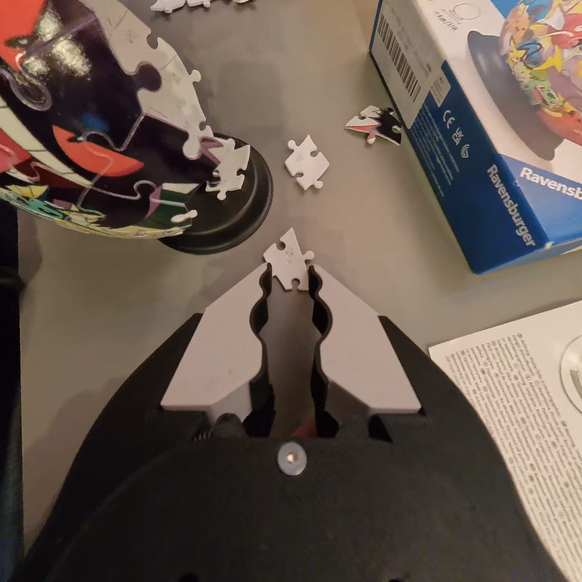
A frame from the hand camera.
Tell me the distance from the camera to the leaflet @ column 519, row 409. (in cm)

13.5 centimeters.

Tell me the distance from the camera to the blue puzzle box @ column 491, row 176. (in cm)

12.2 centimeters.

Tell me the distance from the camera to the grey bench @ column 315, row 78. (in cm)

18.8 centimeters.

Tell me the distance from the camera to the round black stand @ column 239, row 208. (in cm)

15.5 centimeters.

Tell me the distance from the camera to pixel column 248, row 157. (in cm)

16.1 centimeters.

